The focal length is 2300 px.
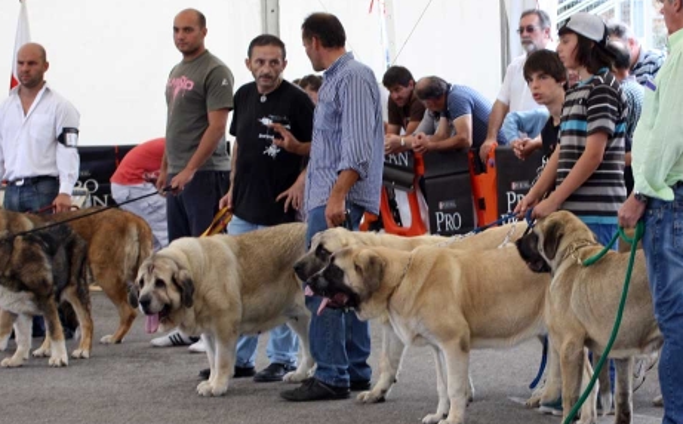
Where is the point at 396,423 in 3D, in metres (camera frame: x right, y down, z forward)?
(0.28, 1.06, 11.55)

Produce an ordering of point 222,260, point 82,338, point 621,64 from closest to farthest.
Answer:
point 621,64 < point 222,260 < point 82,338

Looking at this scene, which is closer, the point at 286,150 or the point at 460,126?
the point at 286,150

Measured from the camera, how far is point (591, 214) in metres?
11.1

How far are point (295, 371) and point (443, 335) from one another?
9.98 ft

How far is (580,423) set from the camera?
10.8 m

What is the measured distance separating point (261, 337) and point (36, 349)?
1.77 meters

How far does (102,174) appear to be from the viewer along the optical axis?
25236mm

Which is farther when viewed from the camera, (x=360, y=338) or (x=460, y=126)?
(x=460, y=126)

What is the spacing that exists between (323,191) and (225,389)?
1464 millimetres

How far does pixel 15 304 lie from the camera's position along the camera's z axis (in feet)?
51.2

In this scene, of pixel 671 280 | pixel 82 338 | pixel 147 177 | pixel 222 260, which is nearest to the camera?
pixel 671 280

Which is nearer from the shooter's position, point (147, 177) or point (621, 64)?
point (621, 64)

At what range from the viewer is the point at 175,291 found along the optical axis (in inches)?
516

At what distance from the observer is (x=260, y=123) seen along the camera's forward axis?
1377cm

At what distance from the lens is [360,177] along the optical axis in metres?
12.5

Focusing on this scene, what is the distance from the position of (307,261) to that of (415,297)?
0.71m

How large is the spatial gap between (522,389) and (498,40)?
30.8ft

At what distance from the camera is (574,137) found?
11040 millimetres

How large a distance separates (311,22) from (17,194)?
5.40 metres

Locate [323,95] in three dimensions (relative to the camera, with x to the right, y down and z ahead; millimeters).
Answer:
(-98, -641, 12675)

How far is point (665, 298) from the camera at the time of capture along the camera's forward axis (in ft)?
30.3

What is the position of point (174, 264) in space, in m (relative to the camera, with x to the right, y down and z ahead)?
(-0.96, 0.30, 13.18)
